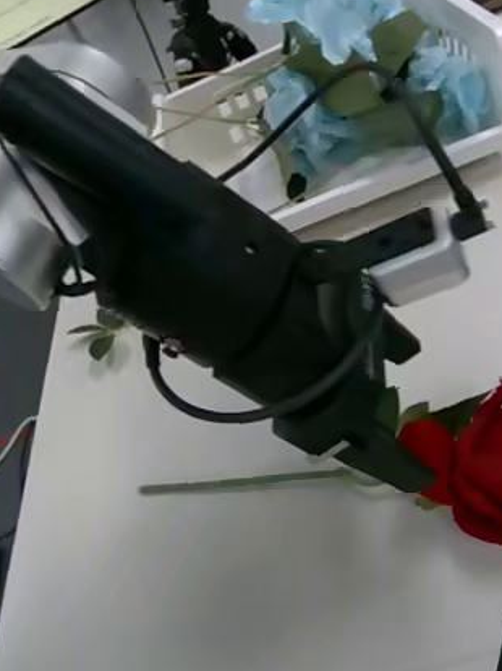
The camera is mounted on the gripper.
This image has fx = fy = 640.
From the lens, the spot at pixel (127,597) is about 45.4 cm away.
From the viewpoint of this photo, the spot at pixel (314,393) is 30.2 cm away.
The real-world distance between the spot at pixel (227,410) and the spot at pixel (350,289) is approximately 26.3 cm.
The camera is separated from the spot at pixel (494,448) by 37.5 cm.
